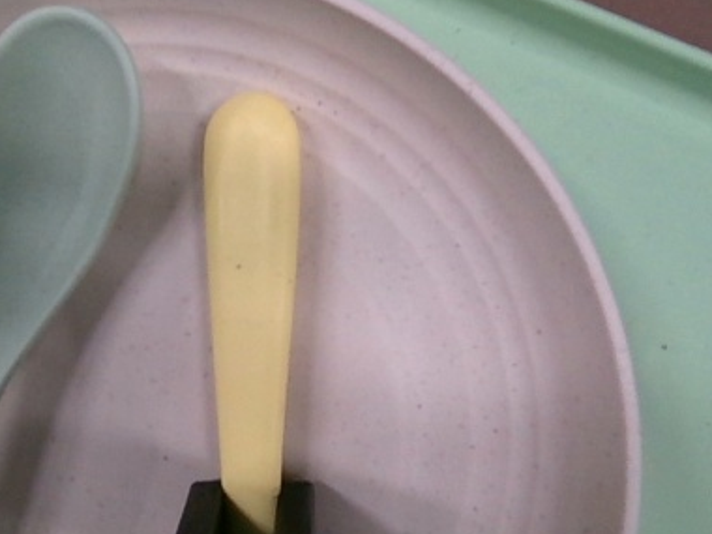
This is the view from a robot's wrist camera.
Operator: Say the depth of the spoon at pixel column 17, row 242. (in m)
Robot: 0.145 m
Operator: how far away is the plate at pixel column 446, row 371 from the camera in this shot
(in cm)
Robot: 16.1 cm
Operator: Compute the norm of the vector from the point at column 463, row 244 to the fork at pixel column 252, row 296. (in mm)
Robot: 47 mm
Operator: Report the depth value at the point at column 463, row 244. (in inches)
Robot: 6.2 in
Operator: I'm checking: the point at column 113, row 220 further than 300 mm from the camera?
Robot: no
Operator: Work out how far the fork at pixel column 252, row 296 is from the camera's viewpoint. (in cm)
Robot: 14.6 cm
